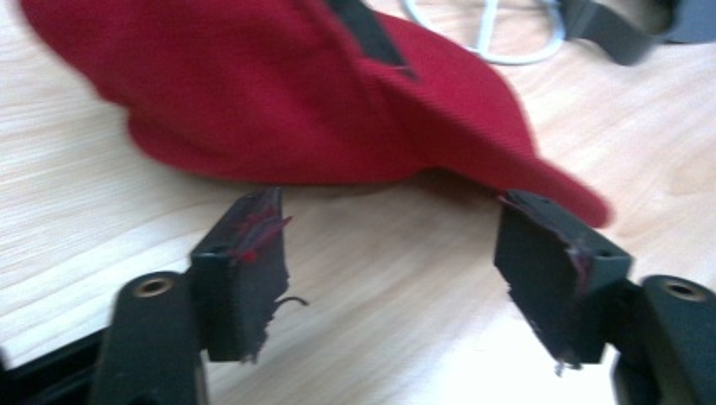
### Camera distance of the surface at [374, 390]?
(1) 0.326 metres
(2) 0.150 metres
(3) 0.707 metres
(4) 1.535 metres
2

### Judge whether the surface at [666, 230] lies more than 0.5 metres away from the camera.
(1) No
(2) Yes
1

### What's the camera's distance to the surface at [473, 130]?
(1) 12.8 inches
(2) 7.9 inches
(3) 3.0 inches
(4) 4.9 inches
4

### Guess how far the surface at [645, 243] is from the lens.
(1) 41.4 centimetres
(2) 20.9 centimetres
2

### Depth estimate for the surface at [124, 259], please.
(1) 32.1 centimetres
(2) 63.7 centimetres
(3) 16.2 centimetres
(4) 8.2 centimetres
3

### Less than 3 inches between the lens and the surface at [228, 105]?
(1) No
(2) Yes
1

